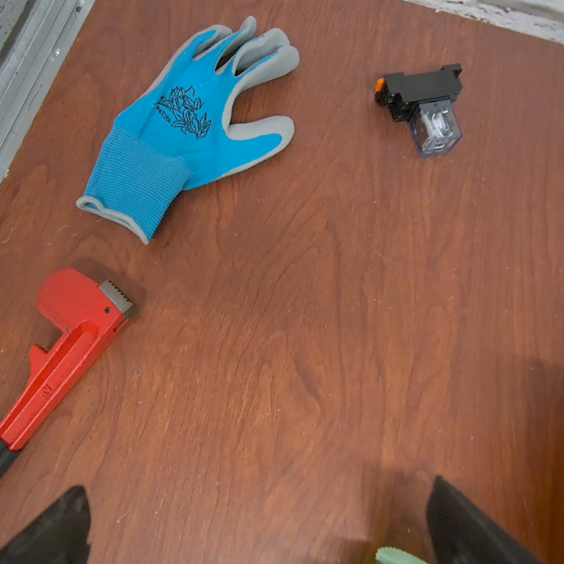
In this picture, how far from the camera is the small black relay, in cm? Close to 29.7 centimetres.
How far must the end effector travel sideways and vertically to aim directly at the small black relay, in cm? Move 13.4 centimetres to the right and 9.9 centimetres up to align with the small black relay.
Find: distance between gripper tips and the blue glove. In cm, please. Something like 26.2 centimetres.
